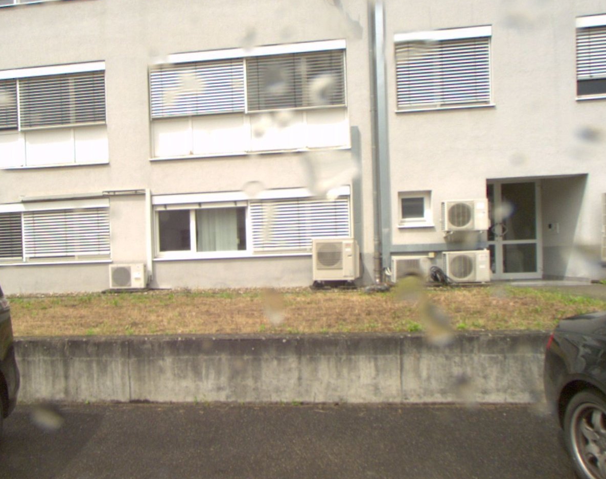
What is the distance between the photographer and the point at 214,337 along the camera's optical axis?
5.36m

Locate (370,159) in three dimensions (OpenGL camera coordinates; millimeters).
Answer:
(1276, 1618, -10160)

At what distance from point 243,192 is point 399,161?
3247mm

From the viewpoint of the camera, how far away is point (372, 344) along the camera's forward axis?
5065mm

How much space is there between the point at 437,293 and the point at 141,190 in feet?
21.1

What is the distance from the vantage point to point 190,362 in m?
4.35

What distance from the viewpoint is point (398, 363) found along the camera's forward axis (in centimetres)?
457

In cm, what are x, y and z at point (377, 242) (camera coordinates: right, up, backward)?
(142, -9, -999)

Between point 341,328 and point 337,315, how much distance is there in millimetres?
1030

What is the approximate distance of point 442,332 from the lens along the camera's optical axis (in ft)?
18.5

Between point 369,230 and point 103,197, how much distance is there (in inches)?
228

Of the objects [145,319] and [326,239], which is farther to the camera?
[326,239]

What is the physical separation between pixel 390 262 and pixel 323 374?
581 centimetres

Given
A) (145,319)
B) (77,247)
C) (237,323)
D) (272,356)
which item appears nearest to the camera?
(272,356)

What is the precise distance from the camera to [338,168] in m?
10.1

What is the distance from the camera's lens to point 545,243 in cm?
1198

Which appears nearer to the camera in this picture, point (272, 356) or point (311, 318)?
point (272, 356)

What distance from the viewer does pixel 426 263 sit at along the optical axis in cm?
967

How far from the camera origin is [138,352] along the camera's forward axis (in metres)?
4.56

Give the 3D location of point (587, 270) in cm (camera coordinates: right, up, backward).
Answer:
(552, -67, -1049)

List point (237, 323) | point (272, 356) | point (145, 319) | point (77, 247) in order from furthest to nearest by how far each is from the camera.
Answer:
point (77, 247) > point (145, 319) > point (237, 323) > point (272, 356)

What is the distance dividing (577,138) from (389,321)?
21.3 feet
